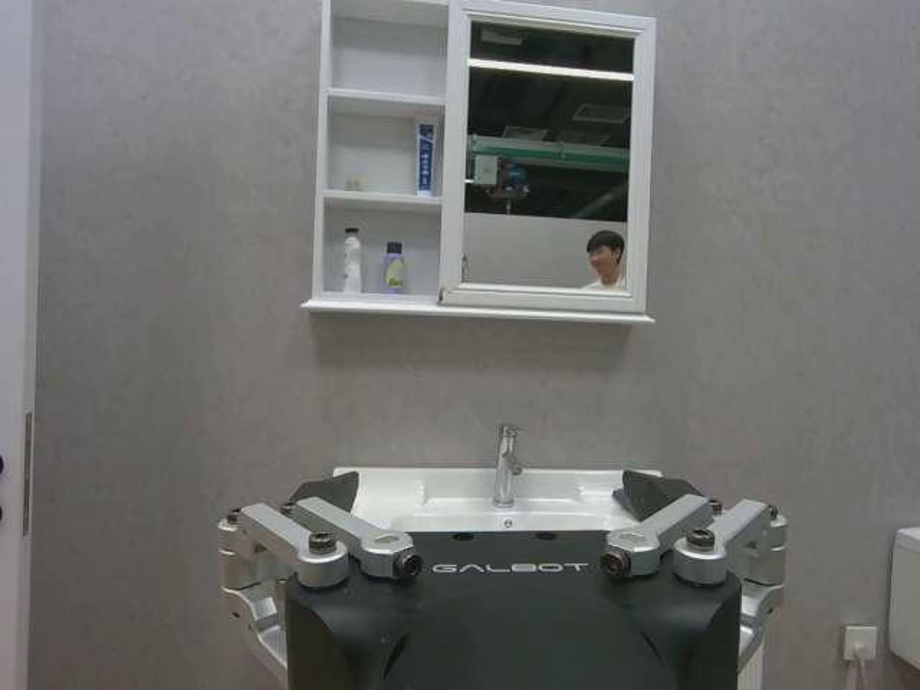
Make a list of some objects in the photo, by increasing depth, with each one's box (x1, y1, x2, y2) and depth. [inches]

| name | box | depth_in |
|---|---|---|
| white bottle | [342, 227, 362, 293] | 49.2 |
| white mirror cabinet | [303, 0, 656, 323] | 49.4 |
| purple bottle | [384, 242, 405, 295] | 49.6 |
| white sink | [335, 467, 635, 532] | 50.5 |
| chrome faucet | [493, 424, 522, 507] | 50.9 |
| white power plug | [842, 625, 878, 661] | 58.0 |

